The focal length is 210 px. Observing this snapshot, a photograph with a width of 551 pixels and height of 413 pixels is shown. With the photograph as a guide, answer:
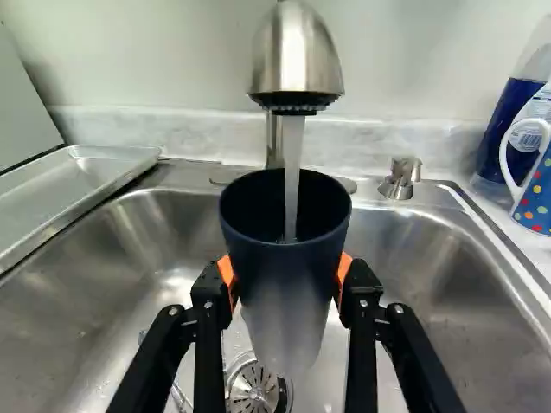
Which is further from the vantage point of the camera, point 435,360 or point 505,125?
point 505,125

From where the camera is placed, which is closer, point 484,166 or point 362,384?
point 362,384

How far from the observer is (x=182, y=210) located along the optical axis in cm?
37.8

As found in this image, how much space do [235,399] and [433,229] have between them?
15.15 inches

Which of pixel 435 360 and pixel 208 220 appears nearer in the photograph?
pixel 435 360

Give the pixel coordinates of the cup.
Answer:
(288, 297)

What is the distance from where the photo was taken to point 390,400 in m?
0.270

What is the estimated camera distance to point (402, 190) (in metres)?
0.319

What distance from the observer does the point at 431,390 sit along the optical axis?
2.96 inches

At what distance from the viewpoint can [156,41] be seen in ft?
1.238

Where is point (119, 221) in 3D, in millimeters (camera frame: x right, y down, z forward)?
(-255, 24, 345)

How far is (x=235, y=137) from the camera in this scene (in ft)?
1.386

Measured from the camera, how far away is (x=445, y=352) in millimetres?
257

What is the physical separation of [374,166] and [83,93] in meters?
0.630

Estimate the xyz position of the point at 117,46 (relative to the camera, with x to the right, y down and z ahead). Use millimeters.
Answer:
(-293, -296, 393)

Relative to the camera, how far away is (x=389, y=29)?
31.2cm

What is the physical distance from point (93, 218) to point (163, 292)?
186 millimetres

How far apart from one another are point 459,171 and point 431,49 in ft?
0.710
